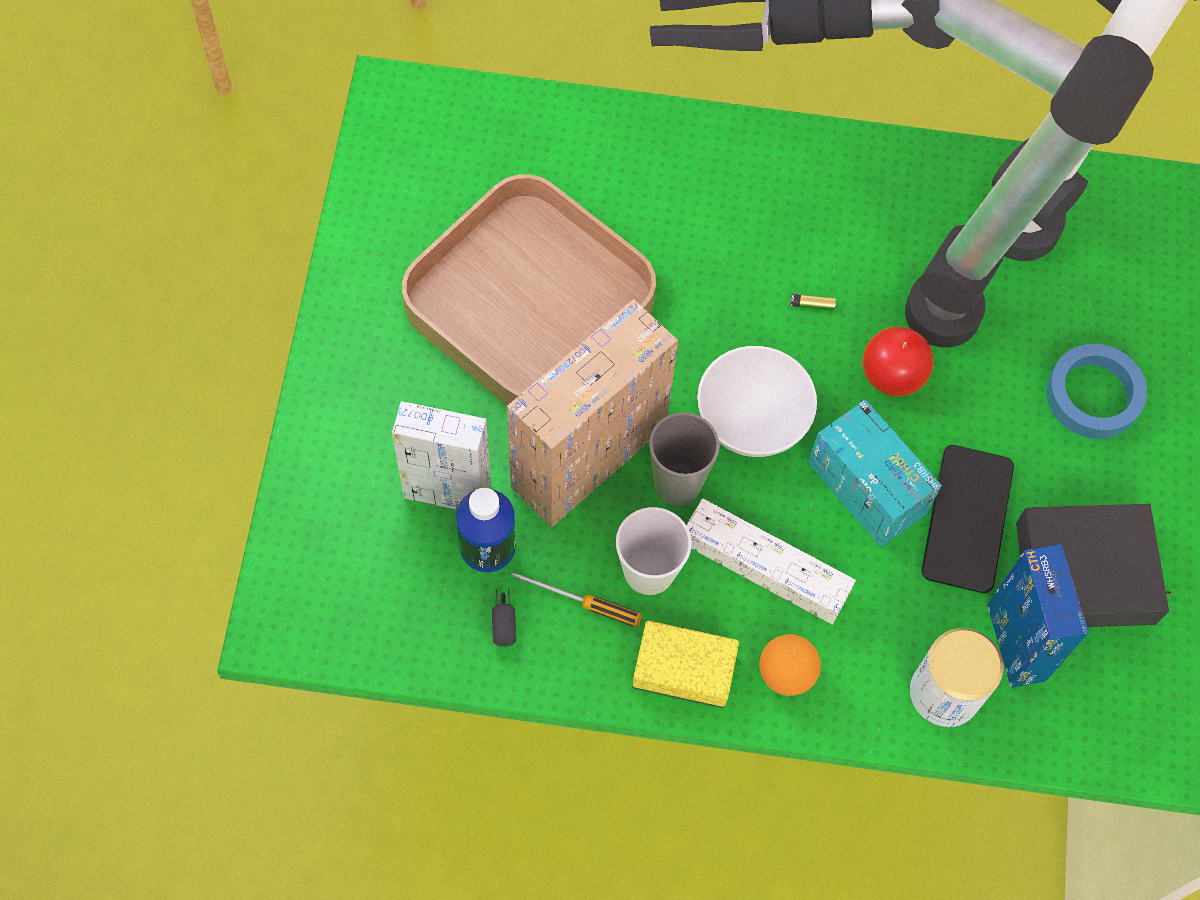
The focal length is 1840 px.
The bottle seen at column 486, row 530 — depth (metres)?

1.86 m

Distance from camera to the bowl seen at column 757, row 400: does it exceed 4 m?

No

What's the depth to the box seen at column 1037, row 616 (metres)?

1.79 m

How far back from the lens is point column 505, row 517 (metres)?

1.87 m

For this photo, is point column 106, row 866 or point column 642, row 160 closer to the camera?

Point column 642, row 160

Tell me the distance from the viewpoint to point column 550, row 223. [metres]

2.12 m

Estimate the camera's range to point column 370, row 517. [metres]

1.97 m

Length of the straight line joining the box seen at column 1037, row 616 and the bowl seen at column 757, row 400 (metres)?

0.41 m

